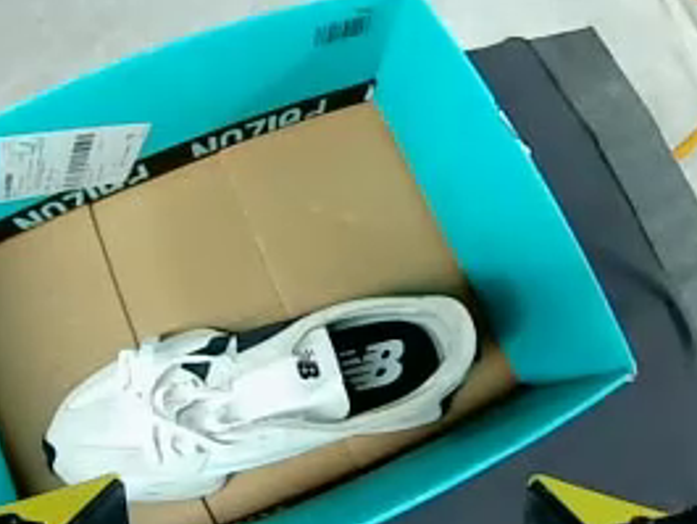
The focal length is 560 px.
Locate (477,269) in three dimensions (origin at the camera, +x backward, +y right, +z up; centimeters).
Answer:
(-40.7, 9.7, -0.6)

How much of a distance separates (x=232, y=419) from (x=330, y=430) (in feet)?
0.183

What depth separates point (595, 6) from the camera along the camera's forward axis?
162.5 centimetres

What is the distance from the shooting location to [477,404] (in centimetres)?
40.2

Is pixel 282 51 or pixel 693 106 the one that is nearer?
pixel 282 51

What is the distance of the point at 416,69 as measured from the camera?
1.216 ft

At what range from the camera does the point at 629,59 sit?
156.7 centimetres

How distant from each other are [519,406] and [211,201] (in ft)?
0.909

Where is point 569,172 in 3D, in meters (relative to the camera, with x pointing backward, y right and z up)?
(-0.486, 0.207, 0.085)

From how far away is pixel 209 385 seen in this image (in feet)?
1.004

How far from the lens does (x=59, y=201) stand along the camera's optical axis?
383 mm

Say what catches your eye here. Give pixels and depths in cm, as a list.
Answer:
- shoe (264, 391): 30.1 cm
- shoebox (238, 72): 34.8 cm

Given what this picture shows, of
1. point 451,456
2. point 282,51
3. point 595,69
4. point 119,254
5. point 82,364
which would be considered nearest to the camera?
point 451,456

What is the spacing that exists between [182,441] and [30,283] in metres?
0.202

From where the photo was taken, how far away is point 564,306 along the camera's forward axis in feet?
1.034

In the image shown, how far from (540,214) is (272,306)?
8.16 inches

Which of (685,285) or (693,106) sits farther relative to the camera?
(693,106)

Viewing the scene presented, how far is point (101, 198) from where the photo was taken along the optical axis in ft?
1.353
